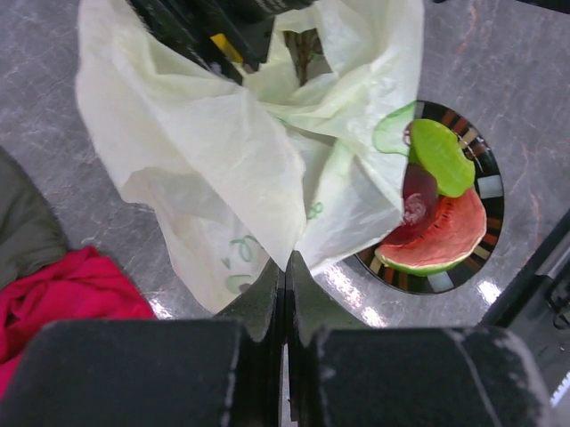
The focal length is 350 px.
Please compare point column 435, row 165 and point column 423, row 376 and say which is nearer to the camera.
point column 423, row 376

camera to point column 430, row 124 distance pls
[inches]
15.1

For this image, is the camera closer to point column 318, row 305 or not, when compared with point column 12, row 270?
Yes.

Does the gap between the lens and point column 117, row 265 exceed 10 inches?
Yes.

